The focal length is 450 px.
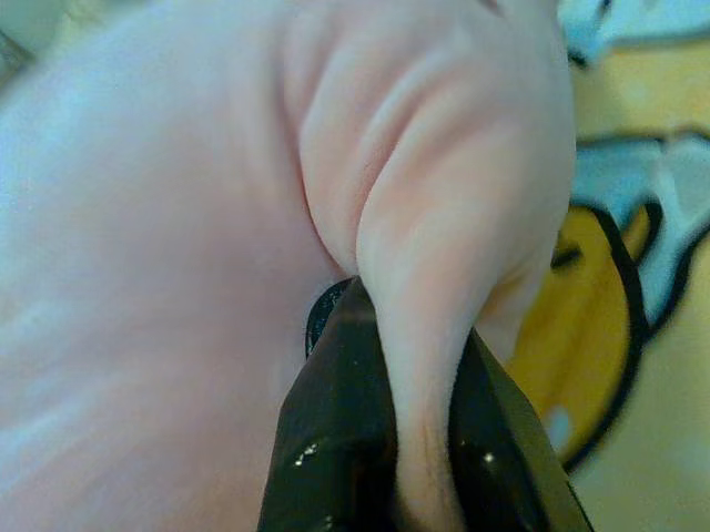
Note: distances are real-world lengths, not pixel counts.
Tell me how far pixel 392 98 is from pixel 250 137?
3.6 cm

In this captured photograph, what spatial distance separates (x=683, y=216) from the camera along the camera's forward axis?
160 mm

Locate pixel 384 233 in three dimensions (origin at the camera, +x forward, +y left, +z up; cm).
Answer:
(7.4, -0.5, 0.5)

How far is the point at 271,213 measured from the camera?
104mm

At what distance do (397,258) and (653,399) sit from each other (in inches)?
4.71

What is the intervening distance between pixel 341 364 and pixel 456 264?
0.071 ft

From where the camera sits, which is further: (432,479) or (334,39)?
(334,39)

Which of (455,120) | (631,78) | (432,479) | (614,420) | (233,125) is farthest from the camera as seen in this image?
(631,78)

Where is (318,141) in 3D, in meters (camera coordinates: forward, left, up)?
(0.098, 0.007, 0.026)

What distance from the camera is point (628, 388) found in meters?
0.144

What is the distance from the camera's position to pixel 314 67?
0.339 feet

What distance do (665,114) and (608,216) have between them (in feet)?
0.176

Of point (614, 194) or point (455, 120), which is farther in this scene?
point (614, 194)

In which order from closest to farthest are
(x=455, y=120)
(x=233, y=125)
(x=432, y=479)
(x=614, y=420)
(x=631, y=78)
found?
1. (x=432, y=479)
2. (x=455, y=120)
3. (x=233, y=125)
4. (x=614, y=420)
5. (x=631, y=78)

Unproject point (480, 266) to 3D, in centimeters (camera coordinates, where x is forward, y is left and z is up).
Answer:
(6.6, -1.9, -0.1)

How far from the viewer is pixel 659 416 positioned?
0.137 metres

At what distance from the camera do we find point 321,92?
10.1 cm

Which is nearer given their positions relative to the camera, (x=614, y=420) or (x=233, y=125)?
(x=233, y=125)

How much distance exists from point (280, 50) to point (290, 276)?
0.053 meters

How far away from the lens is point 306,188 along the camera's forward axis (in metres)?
0.102

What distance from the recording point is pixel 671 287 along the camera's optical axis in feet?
0.500

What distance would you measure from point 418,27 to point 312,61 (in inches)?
0.97

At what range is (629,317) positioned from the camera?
154 mm
